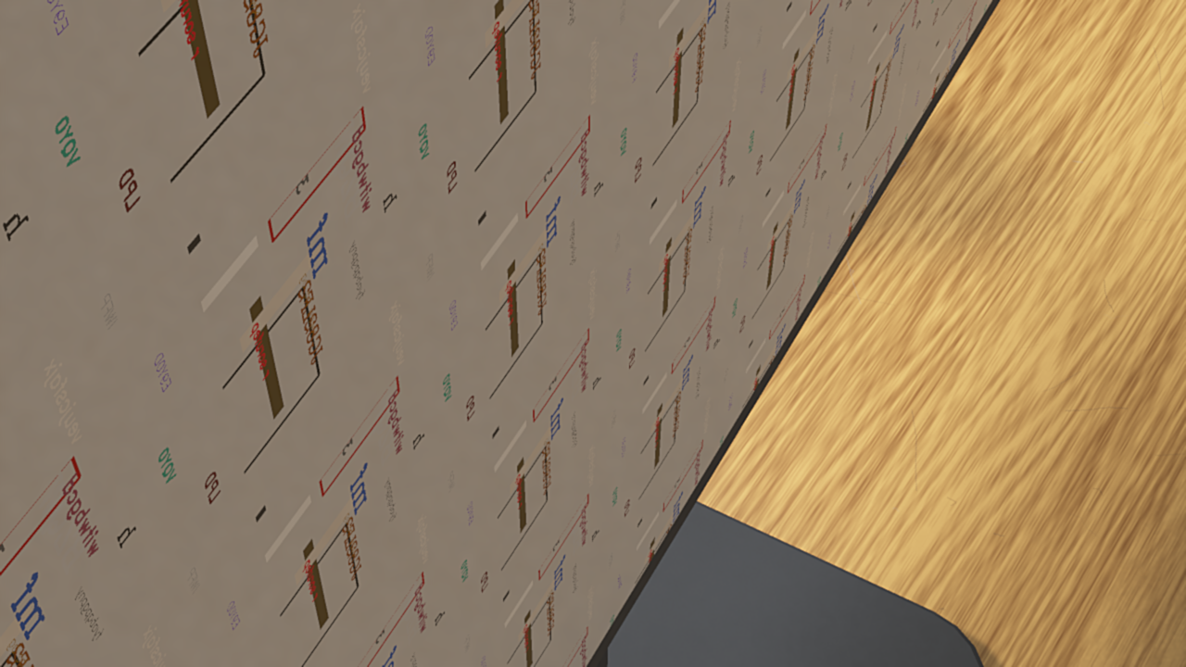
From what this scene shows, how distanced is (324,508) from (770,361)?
0.821 ft

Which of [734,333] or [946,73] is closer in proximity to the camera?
[734,333]

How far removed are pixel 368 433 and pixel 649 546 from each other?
20.0 centimetres

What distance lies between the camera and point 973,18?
0.59m

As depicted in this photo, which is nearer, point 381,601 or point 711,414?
point 381,601

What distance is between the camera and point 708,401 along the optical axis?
18.81 inches

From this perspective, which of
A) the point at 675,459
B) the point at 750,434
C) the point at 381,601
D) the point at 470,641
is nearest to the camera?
the point at 381,601

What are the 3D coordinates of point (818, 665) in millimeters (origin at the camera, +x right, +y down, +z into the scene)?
(65, 96, 591)

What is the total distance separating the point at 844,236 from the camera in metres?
0.54

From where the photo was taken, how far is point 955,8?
0.56 meters

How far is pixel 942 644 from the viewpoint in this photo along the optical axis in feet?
1.95

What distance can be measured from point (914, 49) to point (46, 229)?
0.37 meters

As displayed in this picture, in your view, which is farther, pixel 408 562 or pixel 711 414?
pixel 711 414

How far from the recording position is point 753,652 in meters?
0.59

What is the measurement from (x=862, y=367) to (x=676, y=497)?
0.19 metres

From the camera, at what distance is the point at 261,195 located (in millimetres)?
232

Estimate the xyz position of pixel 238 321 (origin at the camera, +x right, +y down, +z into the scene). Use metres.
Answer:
(-0.041, -0.001, 0.240)

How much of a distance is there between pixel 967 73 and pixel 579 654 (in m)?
0.35

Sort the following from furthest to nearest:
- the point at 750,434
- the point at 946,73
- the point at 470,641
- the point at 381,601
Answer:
the point at 750,434
the point at 946,73
the point at 470,641
the point at 381,601

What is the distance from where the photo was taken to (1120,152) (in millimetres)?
719

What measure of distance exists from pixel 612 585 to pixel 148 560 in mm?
231

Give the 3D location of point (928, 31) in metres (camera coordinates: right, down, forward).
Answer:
(0.088, -0.079, 0.536)

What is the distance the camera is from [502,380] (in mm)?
336
